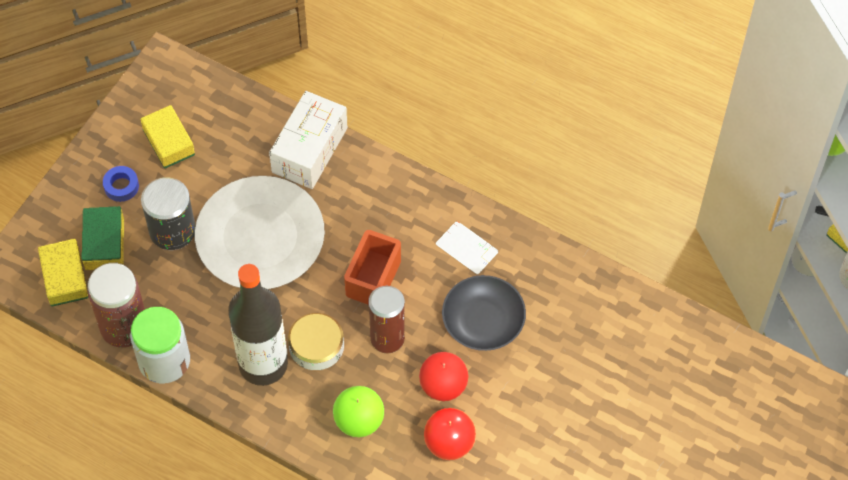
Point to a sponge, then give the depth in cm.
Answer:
[63,272], 305.0 cm

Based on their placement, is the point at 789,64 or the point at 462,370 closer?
the point at 462,370

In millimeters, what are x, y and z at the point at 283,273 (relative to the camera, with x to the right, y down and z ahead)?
(-220, 52, 3075)

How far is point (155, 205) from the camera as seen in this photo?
118.89 inches

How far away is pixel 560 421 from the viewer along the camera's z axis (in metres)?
2.972

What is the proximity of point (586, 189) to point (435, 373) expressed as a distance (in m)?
1.335

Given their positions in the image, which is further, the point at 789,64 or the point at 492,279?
the point at 789,64

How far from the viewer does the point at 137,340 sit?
2904 millimetres

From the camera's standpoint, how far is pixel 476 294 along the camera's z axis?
3.065 metres

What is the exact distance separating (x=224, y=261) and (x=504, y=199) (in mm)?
1201

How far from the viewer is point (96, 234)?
10.099ft

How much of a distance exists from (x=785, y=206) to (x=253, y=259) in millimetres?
1077

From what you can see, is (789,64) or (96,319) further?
(789,64)

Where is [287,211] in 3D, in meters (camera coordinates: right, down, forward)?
(-0.218, -0.045, 3.136)

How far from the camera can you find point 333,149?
318.6 cm

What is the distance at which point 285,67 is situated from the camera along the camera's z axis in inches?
170.70

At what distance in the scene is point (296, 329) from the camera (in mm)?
3004

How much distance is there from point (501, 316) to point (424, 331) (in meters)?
0.122
